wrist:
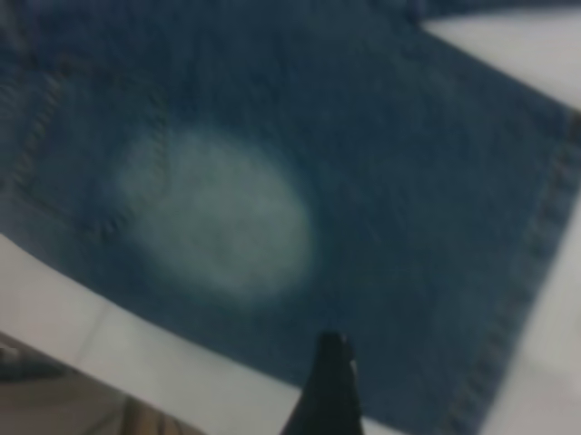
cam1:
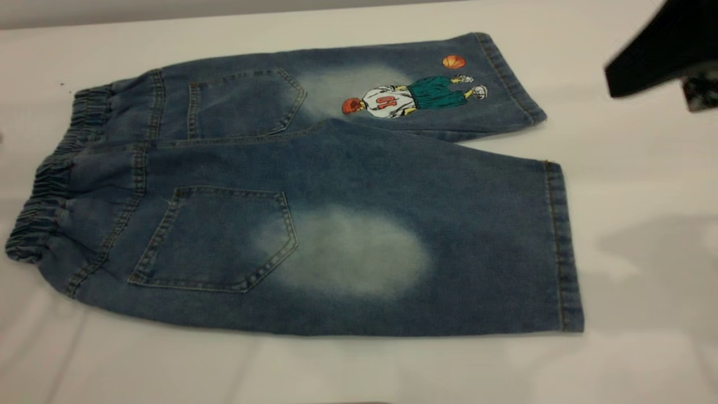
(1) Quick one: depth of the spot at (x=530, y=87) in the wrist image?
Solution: 0.336 meters
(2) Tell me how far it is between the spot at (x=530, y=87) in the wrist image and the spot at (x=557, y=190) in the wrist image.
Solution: 0.065 meters
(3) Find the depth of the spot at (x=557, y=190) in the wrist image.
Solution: 0.326 meters
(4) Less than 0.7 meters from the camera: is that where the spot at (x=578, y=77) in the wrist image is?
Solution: yes
